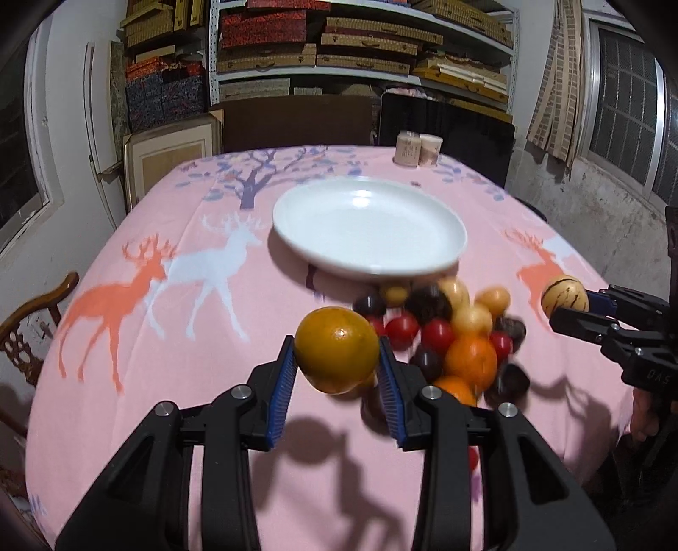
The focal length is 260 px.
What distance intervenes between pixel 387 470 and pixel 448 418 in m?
0.117

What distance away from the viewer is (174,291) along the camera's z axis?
247 millimetres

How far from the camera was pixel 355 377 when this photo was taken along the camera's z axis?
0.325 feet

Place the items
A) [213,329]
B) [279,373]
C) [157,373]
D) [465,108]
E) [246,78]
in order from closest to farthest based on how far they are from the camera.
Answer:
1. [279,373]
2. [157,373]
3. [213,329]
4. [246,78]
5. [465,108]

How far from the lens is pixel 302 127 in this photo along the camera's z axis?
1244 mm

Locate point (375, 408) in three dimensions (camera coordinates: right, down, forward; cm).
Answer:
(2.8, 8.8, 16.0)

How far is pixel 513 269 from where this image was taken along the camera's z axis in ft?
1.042

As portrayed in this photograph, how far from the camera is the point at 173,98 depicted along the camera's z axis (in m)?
1.027

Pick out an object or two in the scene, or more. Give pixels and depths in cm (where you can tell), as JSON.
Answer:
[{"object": "empty white plate", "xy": [370, 227], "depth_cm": 35.6}, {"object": "orange-yellow round fruit", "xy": [337, 350], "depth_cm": 9.6}, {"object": "wooden chair", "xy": [28, 310]}]

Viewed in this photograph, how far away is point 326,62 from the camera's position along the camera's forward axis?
1.037m

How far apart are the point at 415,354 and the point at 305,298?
0.403ft

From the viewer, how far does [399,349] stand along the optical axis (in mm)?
218

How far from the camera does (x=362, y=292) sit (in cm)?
27.2

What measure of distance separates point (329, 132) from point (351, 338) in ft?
4.761

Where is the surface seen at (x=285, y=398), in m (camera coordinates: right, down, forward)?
(-0.019, 0.045, 0.090)

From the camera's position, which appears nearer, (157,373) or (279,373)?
(279,373)

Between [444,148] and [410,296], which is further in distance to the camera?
[444,148]

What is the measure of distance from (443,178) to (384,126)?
0.867 meters
